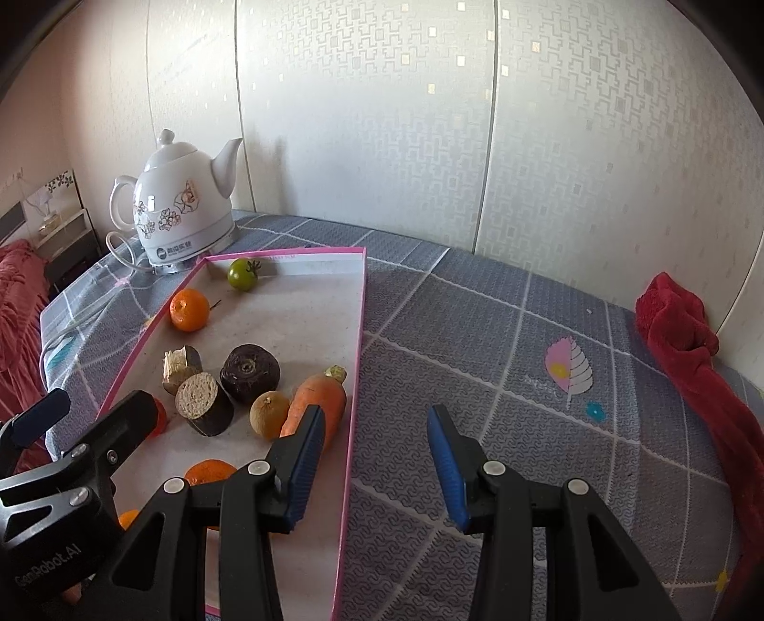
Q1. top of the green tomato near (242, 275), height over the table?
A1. It reaches 30 mm.

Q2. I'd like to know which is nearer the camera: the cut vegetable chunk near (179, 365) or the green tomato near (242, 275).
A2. The cut vegetable chunk is closest.

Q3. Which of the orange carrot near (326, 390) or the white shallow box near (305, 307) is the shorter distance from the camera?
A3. Looks like the orange carrot.

